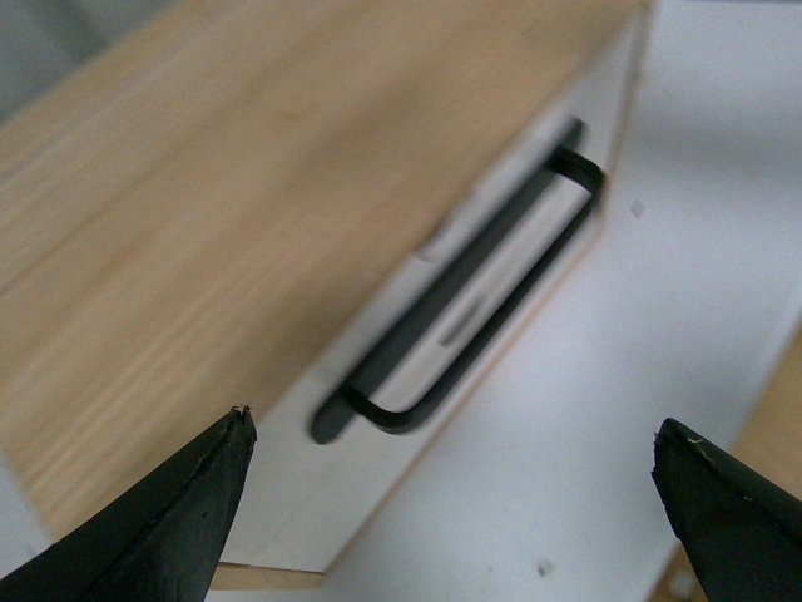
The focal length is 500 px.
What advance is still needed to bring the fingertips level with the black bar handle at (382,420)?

Around 74 millimeters

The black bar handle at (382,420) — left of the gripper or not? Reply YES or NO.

YES

